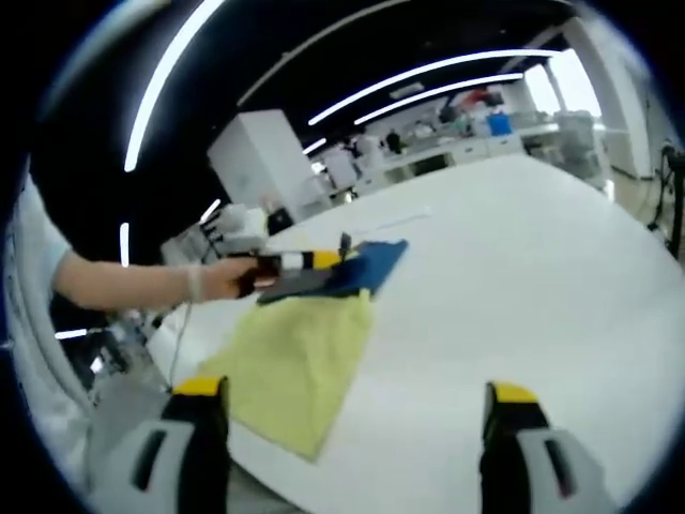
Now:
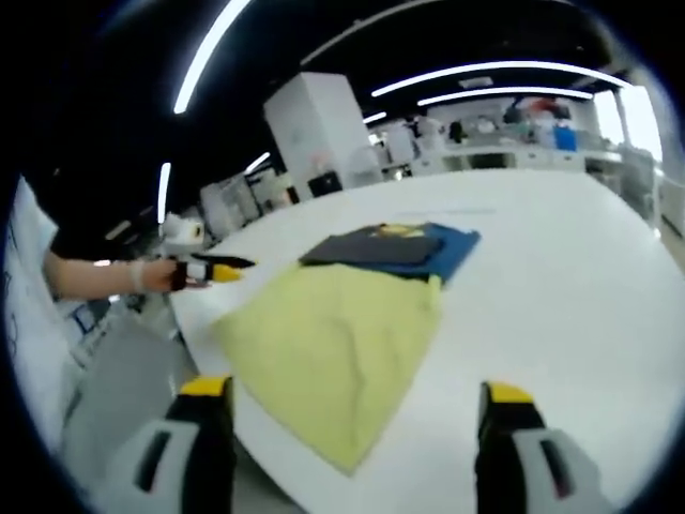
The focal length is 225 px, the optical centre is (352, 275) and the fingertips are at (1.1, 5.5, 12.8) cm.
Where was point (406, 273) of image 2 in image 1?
[339, 293]
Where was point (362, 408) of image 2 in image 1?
[316, 408]
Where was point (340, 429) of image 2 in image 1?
[302, 428]
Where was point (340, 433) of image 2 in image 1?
[302, 431]
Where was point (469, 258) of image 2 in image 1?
[398, 266]
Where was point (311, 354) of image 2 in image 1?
[275, 375]
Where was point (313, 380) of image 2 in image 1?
[278, 395]
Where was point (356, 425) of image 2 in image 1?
[314, 422]
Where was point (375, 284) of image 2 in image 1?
[316, 308]
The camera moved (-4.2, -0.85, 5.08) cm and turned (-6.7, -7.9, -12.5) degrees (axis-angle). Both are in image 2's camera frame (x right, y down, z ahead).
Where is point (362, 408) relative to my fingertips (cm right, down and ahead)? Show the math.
Match in image 1: (316, 408)
Lens distortion: large, but it has little effect on this depth
Corrected for the turn = (316, 408) rotated by (6.7, 7.9, 12.5) degrees = (325, 366)
Parallax in y = 366 - 408 = -42 px
Pixels from centre = 366 - 275 = 91 px
Depth = (focal length × move down - pixels from centre × move ahead) / parallax = (225 × (-0.85) - 91 × 5.08) / (-42) = (-191.25 - 462.28) / (-42) = -653.53 / (-42) = 15.6 cm
Right of the camera ≈ 0.8 cm
Down from the camera ≈ 10.6 cm
From the fingertips = (right, down, depth) - fingertips = (0.8, 10.6, 15.6) - (1.1, 5.5, 12.8) = (-0.3, 5.1, 2.8) cm
Between the fingers? no
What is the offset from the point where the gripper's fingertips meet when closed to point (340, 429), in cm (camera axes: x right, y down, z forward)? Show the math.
Match in image 1: (302, 428)
Lens distortion: large, but it has little effect on this depth
Corrected for the turn = (302, 428) rotated by (6.7, 7.9, 12.5) degrees = (310, 379)
Parallax in y = 379 - 429 = -50 px
Pixels from centre = 379 - 275 = 104 px
Depth = (focal length × move down - pixels from centre × move ahead) / parallax = (225 × (-0.85) - 104 × 5.08) / (-50) = (-191.25 - 528.32) / (-50) = -719.57 / (-50) = 14.4 cm
Right of the camera ≈ -0.9 cm
Down from the camera ≈ 11.9 cm
From the fingertips = (right, down, depth) - fingertips = (-0.9, 11.9, 14.4) - (1.1, 5.5, 12.8) = (-2.0, 6.4, 1.6) cm
Between the fingers? no
